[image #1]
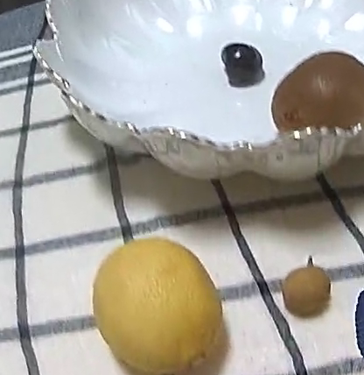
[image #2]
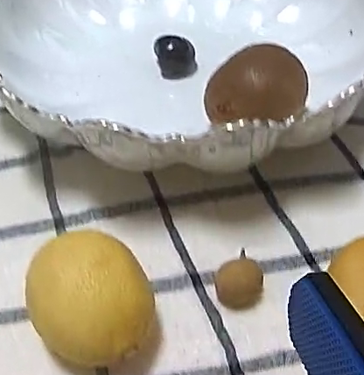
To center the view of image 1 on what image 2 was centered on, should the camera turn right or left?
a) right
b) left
a
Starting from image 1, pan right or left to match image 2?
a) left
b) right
b
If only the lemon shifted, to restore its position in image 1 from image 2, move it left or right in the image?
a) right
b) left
a
